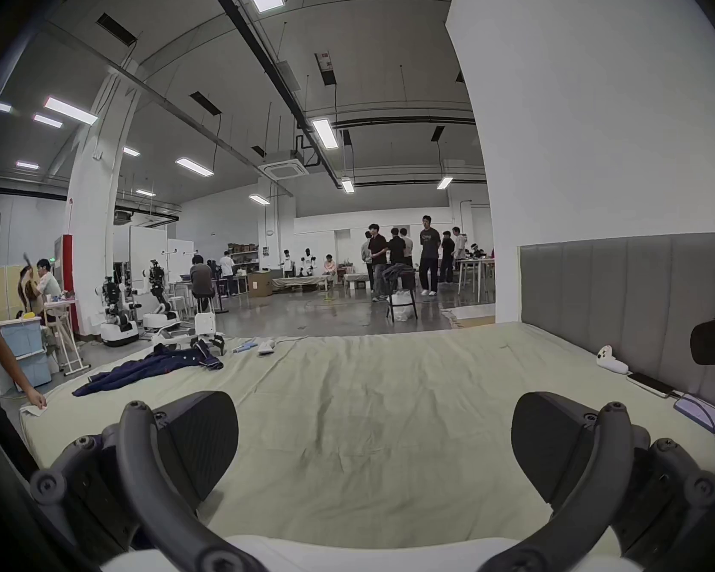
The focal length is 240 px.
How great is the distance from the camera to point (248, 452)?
1.213 ft

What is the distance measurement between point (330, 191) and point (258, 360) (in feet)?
25.579

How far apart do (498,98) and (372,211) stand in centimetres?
674.8

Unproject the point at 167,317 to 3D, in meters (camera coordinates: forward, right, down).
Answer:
(3.101, -3.031, 0.506)

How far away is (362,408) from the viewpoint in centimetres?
52.4

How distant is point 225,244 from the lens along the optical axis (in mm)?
7860

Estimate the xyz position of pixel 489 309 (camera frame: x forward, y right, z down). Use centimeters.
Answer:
(321.2, 192.5, 35.6)

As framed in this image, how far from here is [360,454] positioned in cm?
37.4

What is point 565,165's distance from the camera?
2.086 feet

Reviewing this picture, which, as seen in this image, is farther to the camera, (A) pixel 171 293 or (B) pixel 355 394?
(A) pixel 171 293

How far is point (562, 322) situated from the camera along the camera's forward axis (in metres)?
0.714

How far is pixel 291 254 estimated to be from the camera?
777.7 centimetres

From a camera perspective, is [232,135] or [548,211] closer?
[548,211]

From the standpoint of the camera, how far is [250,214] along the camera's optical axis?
8.004 m

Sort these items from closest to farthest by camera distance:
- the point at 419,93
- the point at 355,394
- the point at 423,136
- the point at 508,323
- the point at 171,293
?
the point at 355,394, the point at 508,323, the point at 171,293, the point at 419,93, the point at 423,136

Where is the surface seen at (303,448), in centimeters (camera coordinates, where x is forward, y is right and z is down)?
(39.4, -10.9, 31.1)

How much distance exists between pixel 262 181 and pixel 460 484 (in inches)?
377.64

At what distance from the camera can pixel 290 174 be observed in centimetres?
572.0

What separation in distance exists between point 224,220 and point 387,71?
723.8 cm

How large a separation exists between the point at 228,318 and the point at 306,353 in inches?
159.12

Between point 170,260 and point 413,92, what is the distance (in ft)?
22.671

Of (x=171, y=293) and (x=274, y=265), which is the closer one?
(x=171, y=293)

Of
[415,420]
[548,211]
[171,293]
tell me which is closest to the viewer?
[415,420]
